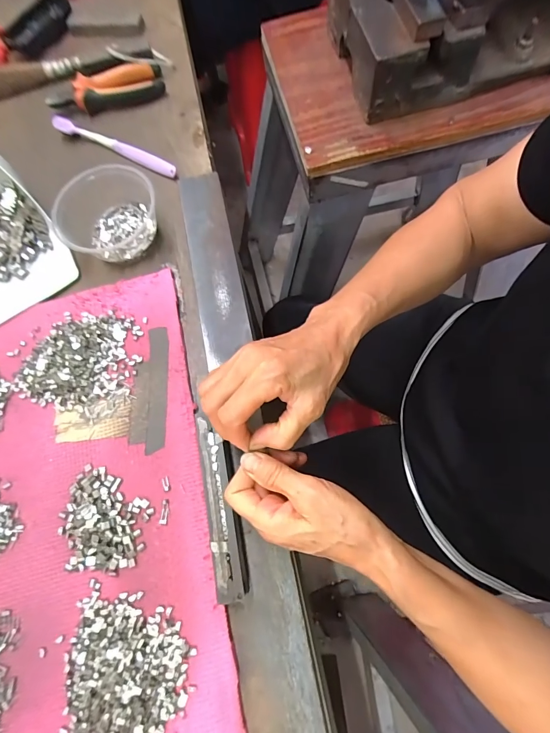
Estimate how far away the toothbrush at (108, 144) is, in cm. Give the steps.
Edges: (51, 119), (176, 173)
Actual span across the line of sight ≈ 17.0 cm
Span in the image = √((176 − 51)² + (173 − 119)²) = 136 px
Focal length ≈ 360 px
Distance = focal length × actual span / span in the image = 360 × 17.0 / 136 = 45.0 cm
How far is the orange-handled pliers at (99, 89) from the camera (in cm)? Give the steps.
Edges: (47, 103), (162, 78)
Actual span across the line of sight ≈ 15.6 cm
Span in the image = √((162 − 47)² + (103 − 78)²) = 118 px
Distance = focal length × actual span / span in the image = 360 × 15.6 / 118 = 47.6 cm
